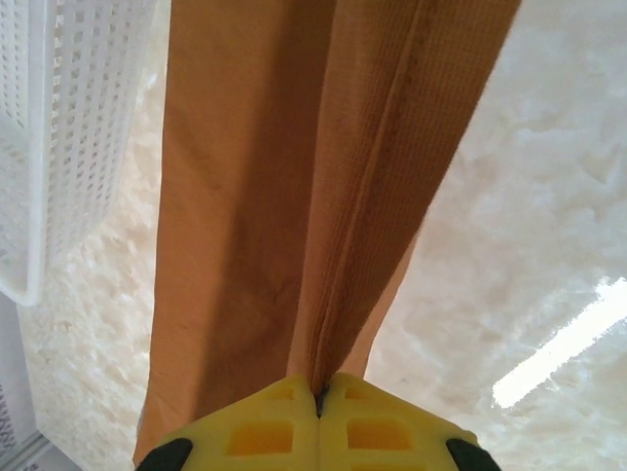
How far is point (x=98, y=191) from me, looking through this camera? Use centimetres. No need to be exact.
roughly 34 centimetres

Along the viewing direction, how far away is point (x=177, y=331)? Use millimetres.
roughly 413 millimetres

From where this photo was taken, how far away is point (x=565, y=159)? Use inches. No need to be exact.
roughly 8 inches

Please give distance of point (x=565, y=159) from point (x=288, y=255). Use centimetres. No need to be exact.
roughly 19 centimetres

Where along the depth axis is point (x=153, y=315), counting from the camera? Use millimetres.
roughly 424 millimetres

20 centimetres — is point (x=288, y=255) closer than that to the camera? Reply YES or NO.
NO

